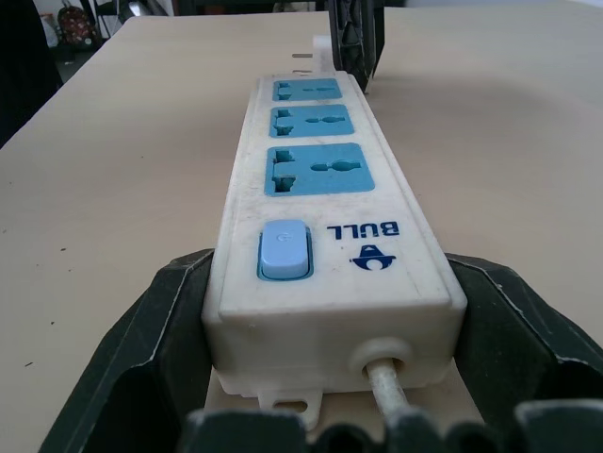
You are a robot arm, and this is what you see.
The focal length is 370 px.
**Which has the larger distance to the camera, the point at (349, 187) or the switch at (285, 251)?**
The point at (349, 187).

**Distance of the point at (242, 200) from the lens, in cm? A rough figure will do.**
11 cm.

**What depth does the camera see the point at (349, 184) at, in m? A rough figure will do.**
0.11 m.

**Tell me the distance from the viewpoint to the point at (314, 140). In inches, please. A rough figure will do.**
5 in.

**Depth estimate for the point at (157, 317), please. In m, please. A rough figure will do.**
0.06 m.

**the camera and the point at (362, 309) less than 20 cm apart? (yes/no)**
Yes.

